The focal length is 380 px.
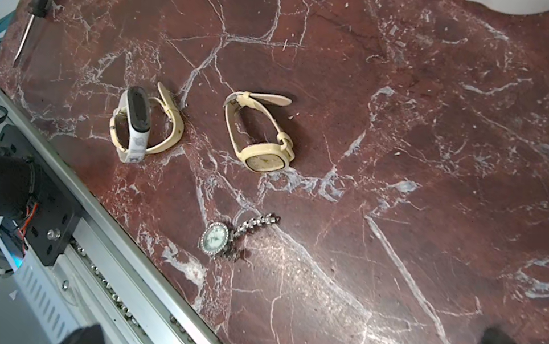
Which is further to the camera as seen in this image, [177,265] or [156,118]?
[156,118]

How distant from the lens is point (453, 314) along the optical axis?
0.238 meters

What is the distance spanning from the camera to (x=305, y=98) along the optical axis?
0.989ft

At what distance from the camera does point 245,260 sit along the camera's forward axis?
315 millimetres

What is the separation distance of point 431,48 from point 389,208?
0.347 feet

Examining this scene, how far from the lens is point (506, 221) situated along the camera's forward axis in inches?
8.93

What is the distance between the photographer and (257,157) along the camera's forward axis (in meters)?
0.285

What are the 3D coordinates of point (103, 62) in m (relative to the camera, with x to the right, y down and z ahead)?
(-0.197, -0.119, 0.438)

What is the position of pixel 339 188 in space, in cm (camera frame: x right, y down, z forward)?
(4.7, 1.0, 28.1)

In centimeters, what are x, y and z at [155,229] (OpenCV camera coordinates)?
(-11.0, 4.7, 36.7)

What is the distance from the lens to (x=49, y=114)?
0.479m

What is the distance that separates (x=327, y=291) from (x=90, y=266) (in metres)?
0.261

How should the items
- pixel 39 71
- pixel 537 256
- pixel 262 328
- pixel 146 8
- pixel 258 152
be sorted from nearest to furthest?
pixel 537 256 → pixel 258 152 → pixel 262 328 → pixel 146 8 → pixel 39 71

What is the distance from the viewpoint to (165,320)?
13.77 inches

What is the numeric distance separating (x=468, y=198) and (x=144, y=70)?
1.069 feet

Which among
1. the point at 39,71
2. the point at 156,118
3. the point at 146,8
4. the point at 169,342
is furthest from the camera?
the point at 39,71

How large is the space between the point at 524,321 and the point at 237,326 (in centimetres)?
19.4

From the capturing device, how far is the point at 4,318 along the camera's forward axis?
0.461 metres

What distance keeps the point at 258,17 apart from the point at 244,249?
0.186m

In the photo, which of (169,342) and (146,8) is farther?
(146,8)

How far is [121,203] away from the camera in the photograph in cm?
39.5

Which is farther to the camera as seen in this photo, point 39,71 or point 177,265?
point 39,71

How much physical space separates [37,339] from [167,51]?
31.0cm
